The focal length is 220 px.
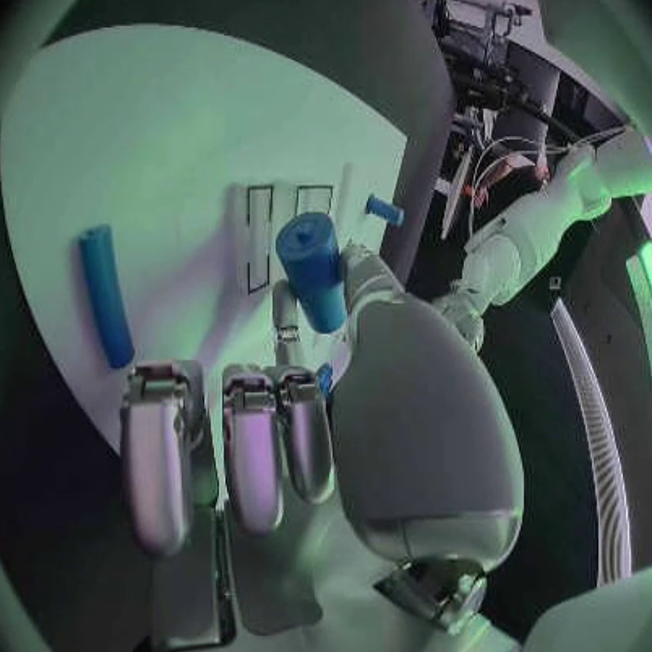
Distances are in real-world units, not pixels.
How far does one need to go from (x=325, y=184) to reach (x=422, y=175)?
35.9 centimetres

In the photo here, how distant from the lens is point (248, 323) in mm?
169

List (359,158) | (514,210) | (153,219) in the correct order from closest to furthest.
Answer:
1. (153,219)
2. (359,158)
3. (514,210)

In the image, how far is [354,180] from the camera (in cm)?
20.8

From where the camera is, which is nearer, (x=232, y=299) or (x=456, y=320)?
(x=232, y=299)

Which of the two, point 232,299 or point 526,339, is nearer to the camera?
point 232,299

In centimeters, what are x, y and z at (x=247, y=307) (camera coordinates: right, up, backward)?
(-6.0, 1.2, -16.1)

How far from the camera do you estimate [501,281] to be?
11.27 inches

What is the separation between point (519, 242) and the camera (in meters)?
0.27

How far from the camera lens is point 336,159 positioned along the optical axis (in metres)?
0.17

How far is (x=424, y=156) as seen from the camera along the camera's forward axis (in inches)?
14.60

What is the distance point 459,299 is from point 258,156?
364 mm

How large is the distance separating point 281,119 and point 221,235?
0.230 feet

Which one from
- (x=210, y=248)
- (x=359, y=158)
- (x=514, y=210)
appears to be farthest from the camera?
(x=514, y=210)

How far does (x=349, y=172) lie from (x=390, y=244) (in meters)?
0.22

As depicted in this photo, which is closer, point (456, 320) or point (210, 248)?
point (210, 248)

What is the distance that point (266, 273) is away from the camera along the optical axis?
0.15 metres

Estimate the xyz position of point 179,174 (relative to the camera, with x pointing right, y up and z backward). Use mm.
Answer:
(-70, 59, -83)

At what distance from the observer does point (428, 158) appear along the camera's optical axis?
40.4 cm

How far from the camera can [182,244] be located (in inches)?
3.91

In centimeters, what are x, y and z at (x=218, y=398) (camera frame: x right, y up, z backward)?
(-9.0, -4.7, -16.6)

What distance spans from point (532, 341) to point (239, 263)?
2.36 m

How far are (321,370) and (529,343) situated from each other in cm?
214.7
